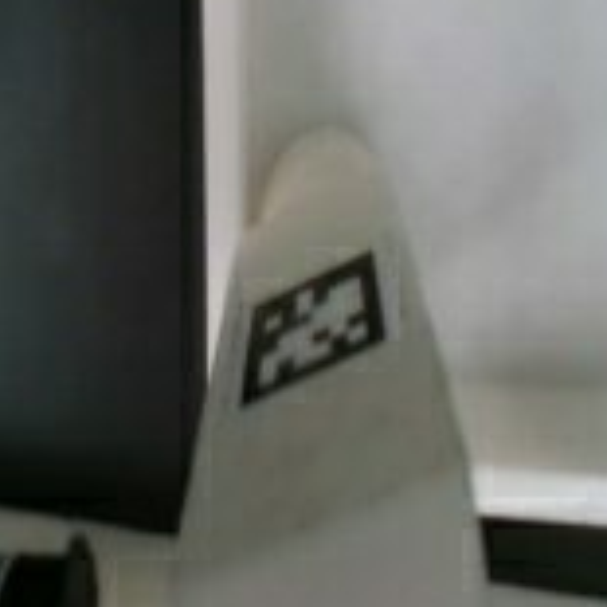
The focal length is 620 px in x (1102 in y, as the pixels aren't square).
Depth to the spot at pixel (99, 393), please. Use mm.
Roughly 162 mm
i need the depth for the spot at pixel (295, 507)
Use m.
Roughly 0.064 m
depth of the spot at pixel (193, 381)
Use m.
Roughly 0.162 m
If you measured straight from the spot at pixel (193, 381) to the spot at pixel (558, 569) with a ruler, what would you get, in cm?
Roughly 10.5 cm
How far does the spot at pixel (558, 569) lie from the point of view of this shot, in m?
Roughly 0.174 m
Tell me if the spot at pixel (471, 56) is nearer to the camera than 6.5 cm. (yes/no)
No
